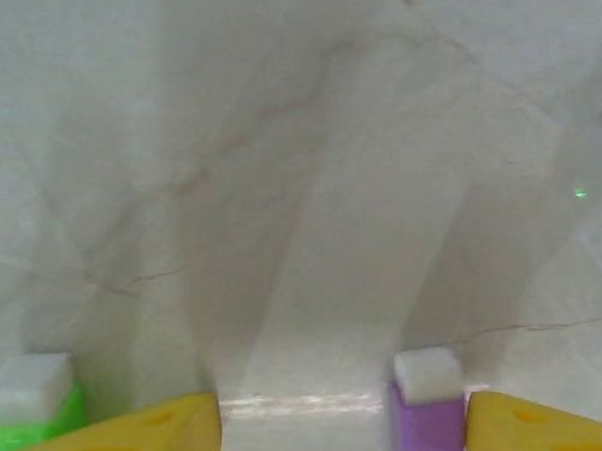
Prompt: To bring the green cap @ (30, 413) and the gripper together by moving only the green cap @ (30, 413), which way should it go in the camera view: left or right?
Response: right

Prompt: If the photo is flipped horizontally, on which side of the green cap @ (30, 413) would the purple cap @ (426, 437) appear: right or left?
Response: left

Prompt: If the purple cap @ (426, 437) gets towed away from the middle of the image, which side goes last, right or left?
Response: left

